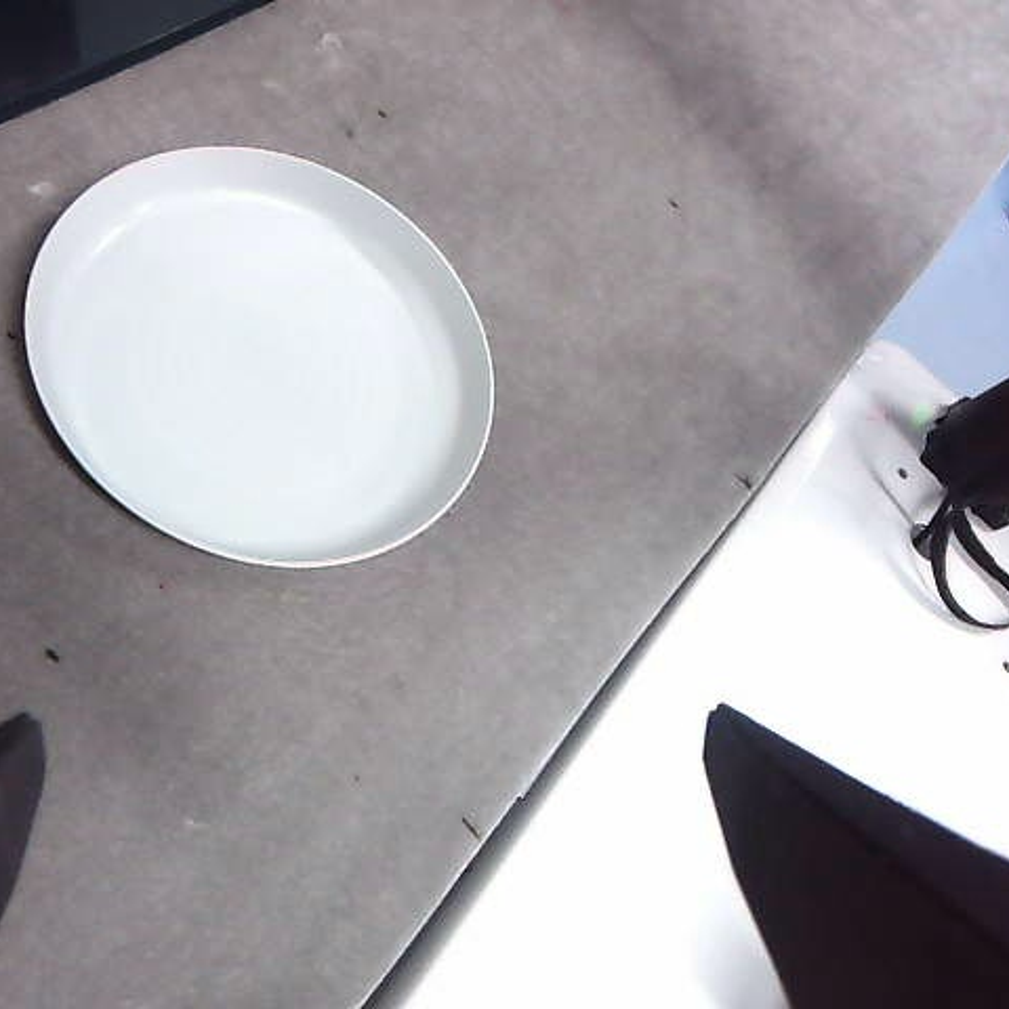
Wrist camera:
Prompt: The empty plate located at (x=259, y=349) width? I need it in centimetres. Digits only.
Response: 18.9

